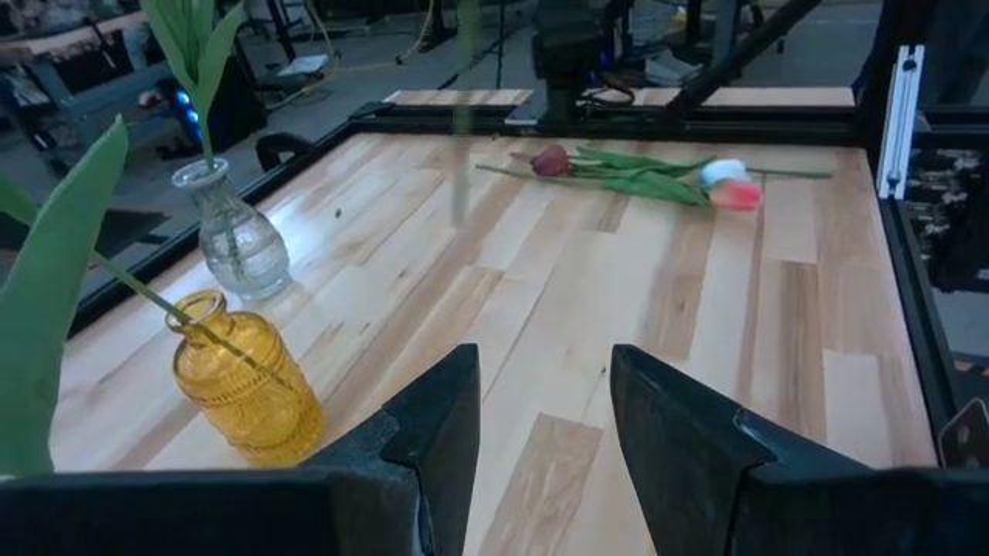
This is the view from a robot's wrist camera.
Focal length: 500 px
Tell me which way the leaf at (39, 295) should move sideways to be centred in the frame.
=> Right.
To get the yellow vase at (255, 399) to the leaf at (39, 295), which way does it have to go in the frame: down or up?
=> Up.
From the camera's point of view, does the yellow vase at (255, 399) need to move closer or farther to get to the leaf at (39, 295)?
=> Closer.
Horizontally, is the yellow vase at (255, 399) on the left of the gripper? Answer yes or no.
=> Yes.
